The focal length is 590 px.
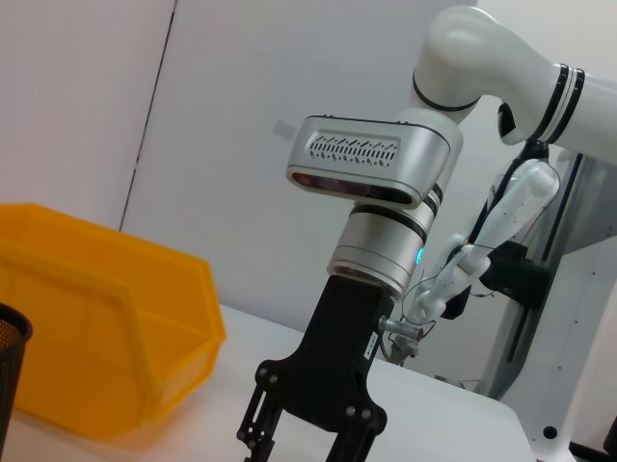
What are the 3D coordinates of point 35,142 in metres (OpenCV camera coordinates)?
(-0.283, -0.097, 0.629)

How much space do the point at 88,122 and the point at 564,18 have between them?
2152 millimetres

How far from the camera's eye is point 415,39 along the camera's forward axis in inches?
30.77

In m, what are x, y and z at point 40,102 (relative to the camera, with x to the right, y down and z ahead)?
(-0.272, -0.137, 0.616)

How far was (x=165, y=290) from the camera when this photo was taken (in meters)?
0.52

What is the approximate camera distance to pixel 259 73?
0.82 metres

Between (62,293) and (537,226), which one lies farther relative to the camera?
(537,226)

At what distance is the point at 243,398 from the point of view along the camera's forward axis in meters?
0.55

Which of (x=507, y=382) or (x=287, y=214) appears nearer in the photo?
(x=287, y=214)

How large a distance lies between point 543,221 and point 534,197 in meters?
0.23

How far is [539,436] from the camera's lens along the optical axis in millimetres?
2021

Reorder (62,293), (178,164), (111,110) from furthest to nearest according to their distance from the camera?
(178,164)
(111,110)
(62,293)

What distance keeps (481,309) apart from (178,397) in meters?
2.23

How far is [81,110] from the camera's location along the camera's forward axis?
69.4 cm

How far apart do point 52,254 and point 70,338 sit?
156 millimetres

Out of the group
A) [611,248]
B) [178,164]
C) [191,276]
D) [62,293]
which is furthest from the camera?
[611,248]

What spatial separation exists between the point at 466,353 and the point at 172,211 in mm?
1961

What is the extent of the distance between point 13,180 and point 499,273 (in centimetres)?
170.8

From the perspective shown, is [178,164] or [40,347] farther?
[178,164]

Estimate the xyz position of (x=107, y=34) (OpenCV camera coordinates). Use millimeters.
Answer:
(-229, -236, 699)

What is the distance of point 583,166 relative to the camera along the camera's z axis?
197.4 cm

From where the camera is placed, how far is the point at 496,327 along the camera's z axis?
249.3 cm

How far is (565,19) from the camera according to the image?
2301 mm
